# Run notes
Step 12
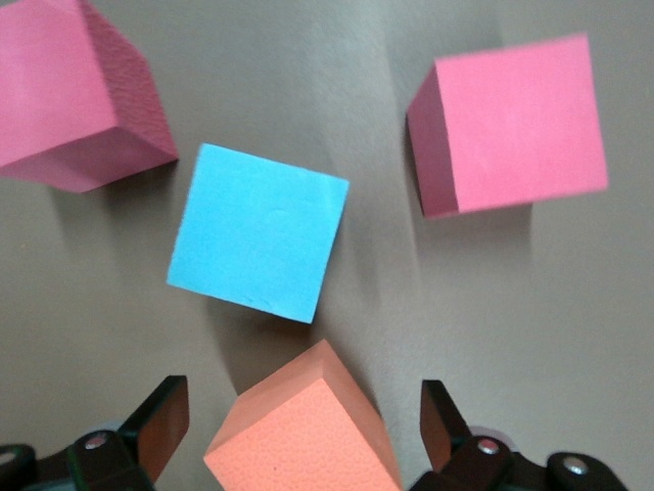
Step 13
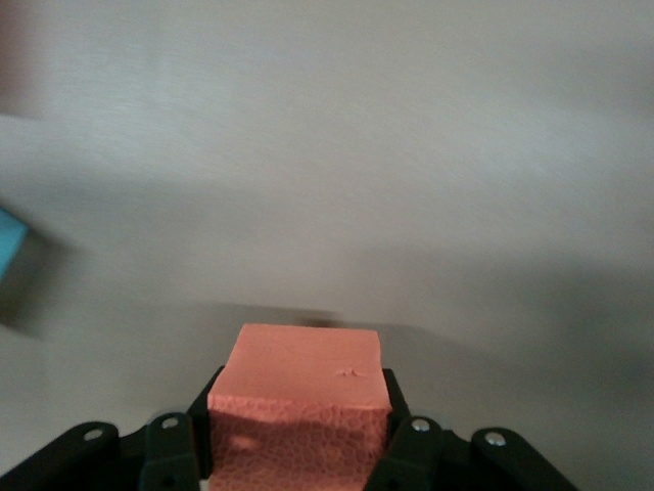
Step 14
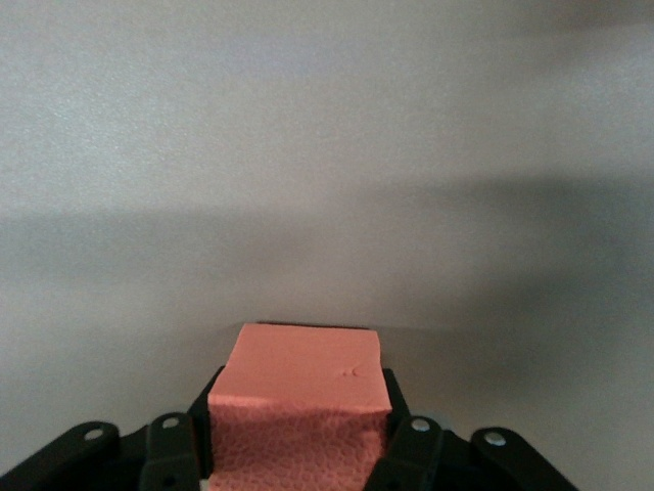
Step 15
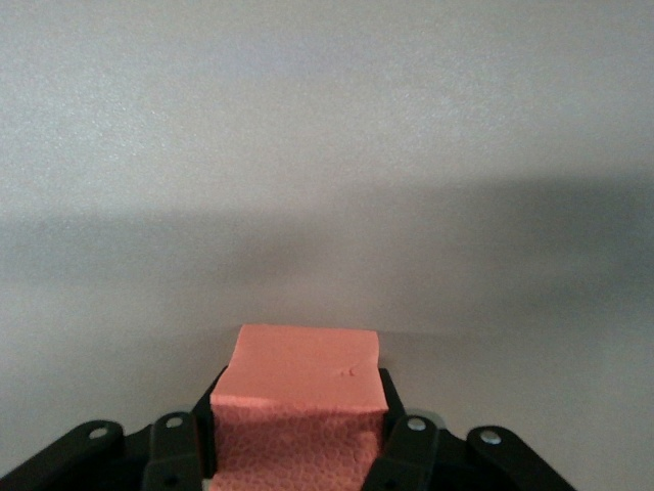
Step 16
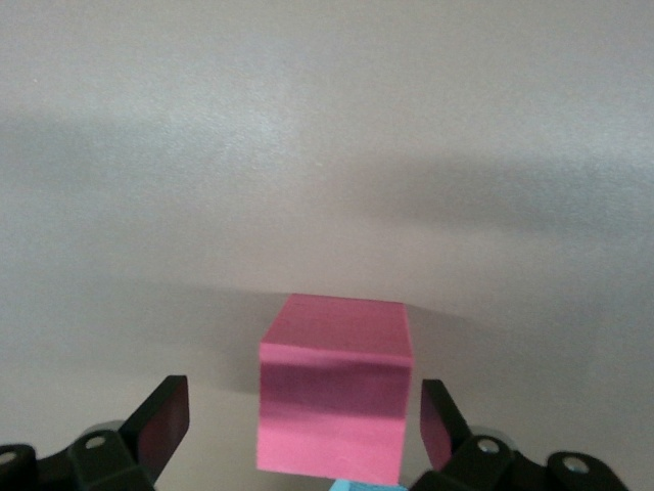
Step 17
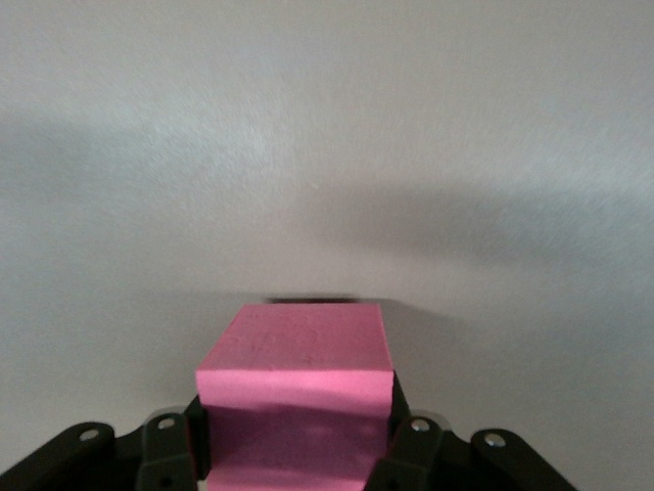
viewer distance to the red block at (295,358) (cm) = 12.9
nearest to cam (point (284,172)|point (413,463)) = point (413,463)
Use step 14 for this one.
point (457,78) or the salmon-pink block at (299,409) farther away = point (457,78)
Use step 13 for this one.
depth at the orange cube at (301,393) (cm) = 12.8
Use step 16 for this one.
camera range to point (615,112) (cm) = 17.8
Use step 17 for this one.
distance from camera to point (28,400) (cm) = 21.4
